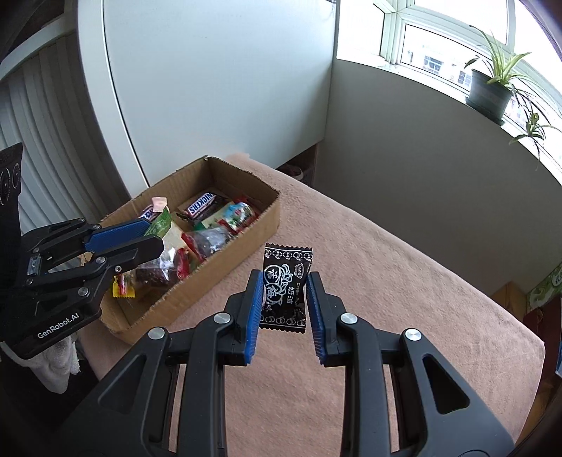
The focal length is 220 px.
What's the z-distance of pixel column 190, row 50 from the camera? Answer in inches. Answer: About 9.7 inches.
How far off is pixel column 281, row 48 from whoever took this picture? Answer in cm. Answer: 38.2 centimeters or so.
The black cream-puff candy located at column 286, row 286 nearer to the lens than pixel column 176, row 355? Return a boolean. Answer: false
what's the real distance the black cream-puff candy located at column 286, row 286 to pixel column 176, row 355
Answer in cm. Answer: roughly 7.1 centimeters
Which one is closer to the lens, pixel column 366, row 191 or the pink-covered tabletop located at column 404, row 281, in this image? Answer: Should be the pink-covered tabletop located at column 404, row 281.
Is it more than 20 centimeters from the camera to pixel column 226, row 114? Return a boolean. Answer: true
